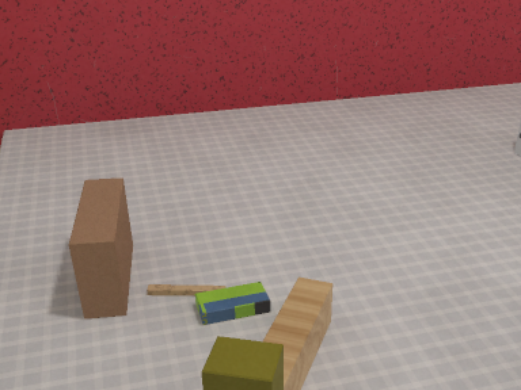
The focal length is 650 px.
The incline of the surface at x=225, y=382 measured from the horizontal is 89 degrees.
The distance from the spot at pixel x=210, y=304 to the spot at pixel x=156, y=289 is 5.6cm.
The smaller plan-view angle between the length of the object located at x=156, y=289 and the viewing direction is 86 degrees.
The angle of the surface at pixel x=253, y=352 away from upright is 90 degrees.
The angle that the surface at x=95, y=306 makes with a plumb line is 0 degrees.
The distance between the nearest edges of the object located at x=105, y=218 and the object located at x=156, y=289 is 1.5cm.
